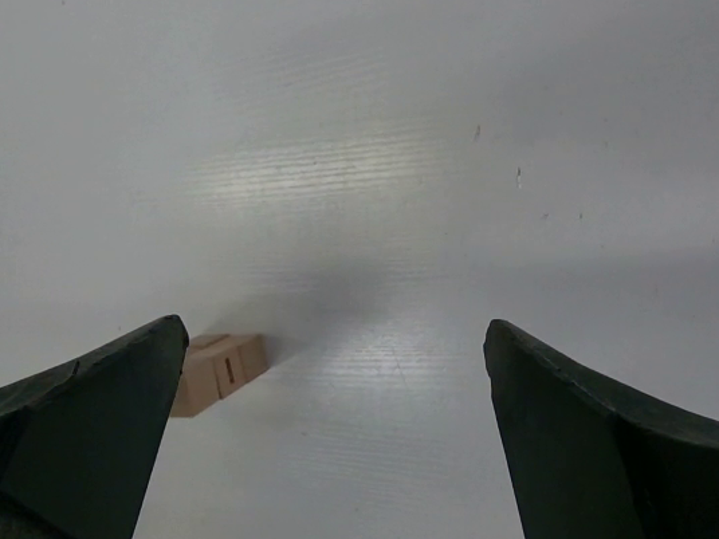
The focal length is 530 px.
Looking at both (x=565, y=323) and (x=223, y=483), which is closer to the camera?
(x=565, y=323)

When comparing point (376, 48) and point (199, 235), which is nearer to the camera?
point (376, 48)

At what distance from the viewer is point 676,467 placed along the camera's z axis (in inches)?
2.43

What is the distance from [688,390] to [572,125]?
0.551ft

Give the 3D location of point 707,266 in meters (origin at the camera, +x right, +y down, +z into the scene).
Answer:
(0.193, -0.002, 0.293)

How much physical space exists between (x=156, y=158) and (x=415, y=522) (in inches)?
13.17

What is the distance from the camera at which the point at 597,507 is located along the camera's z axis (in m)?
0.082

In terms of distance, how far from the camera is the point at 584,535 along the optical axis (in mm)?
86

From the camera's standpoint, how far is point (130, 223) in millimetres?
425

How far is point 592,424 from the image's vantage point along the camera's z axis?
8.3 cm

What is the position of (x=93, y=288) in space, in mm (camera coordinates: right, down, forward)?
(-230, 17, 450)

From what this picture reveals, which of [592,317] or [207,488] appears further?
[207,488]

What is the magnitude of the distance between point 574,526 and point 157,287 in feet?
1.287

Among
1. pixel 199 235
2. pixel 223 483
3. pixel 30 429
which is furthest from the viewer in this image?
pixel 223 483

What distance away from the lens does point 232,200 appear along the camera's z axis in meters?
0.389

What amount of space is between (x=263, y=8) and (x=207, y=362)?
0.242m

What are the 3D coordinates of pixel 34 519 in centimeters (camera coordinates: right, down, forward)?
(-5.1, 3.9, 8.1)

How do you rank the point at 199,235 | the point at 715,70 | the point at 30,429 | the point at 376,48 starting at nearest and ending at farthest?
1. the point at 30,429
2. the point at 715,70
3. the point at 376,48
4. the point at 199,235

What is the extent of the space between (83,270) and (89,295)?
0.89 inches

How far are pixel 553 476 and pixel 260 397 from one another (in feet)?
1.099

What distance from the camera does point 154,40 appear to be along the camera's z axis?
38.9 centimetres

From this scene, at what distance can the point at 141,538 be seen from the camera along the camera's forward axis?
478mm

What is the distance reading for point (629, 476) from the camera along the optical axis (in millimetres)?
72
